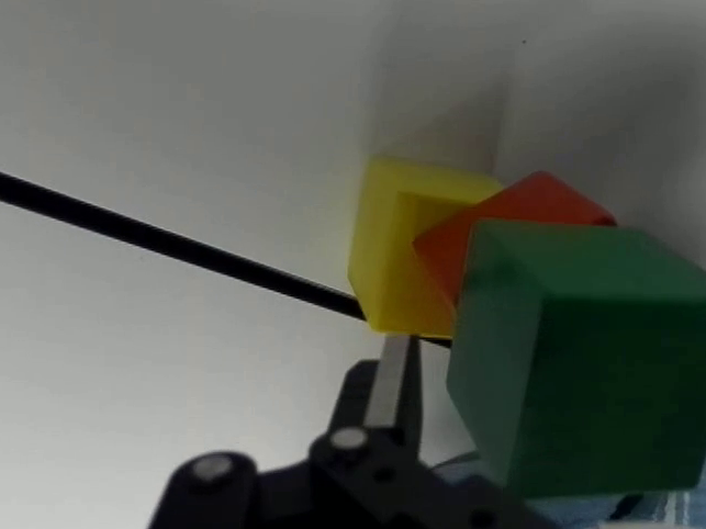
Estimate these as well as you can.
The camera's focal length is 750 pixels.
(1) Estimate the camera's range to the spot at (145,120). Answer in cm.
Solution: 26.7 centimeters
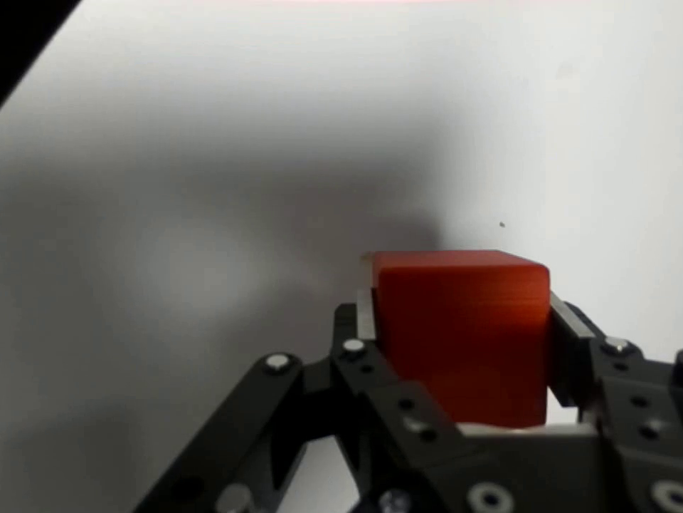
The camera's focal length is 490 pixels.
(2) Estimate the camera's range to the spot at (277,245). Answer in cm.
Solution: 22.3 centimeters
